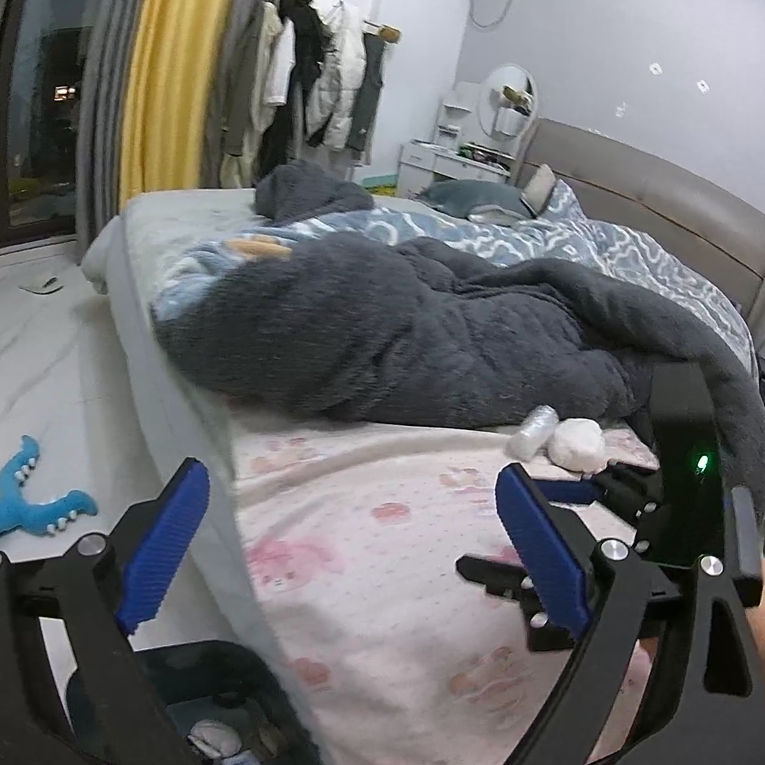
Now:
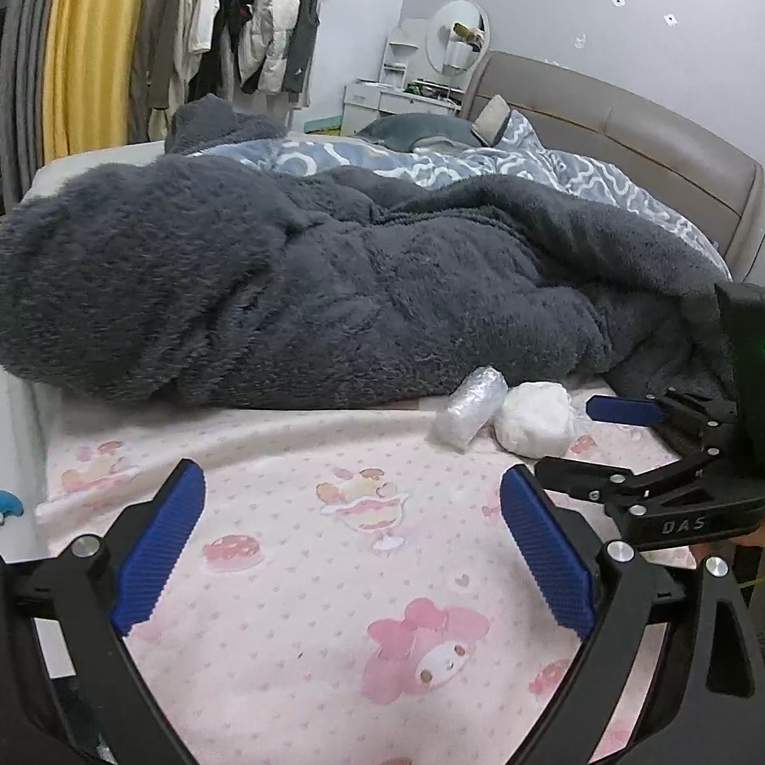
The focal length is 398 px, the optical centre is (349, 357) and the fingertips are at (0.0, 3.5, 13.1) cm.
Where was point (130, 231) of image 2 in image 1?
[343, 294]
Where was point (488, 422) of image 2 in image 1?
[544, 444]
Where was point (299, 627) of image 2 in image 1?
[438, 559]
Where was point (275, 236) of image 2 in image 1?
[416, 305]
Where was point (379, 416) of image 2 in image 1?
[476, 434]
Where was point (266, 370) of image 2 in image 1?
[407, 397]
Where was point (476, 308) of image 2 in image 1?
[539, 364]
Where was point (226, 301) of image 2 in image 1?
[388, 347]
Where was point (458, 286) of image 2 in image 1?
[527, 348]
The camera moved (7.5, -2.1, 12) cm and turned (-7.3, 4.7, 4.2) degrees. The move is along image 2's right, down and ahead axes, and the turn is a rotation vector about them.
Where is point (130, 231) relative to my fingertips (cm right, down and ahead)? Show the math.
In image 1: (343, 294)
Lens distortion: too large to triangulate
Depth by eye ≈ 17.1 cm
Right of the camera ≈ -11.0 cm
Down from the camera ≈ -6.3 cm
From the fingertips = (right, down, depth) - fingertips = (-11.0, -6.3, 17.1) - (0.0, 3.5, 13.1) = (-11.0, -9.8, 4.0) cm
Between the fingers? no
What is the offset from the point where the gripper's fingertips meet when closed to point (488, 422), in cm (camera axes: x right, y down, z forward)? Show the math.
In image 1: (544, 444)
Lens distortion: too large to triangulate
Depth by eye ≈ 29.8 cm
Right of the camera ≈ 11.0 cm
Down from the camera ≈ 5.1 cm
From the fingertips = (right, down, depth) - fingertips = (11.0, 5.1, 29.8) - (0.0, 3.5, 13.1) = (11.0, 1.6, 16.7) cm
Between the fingers? no
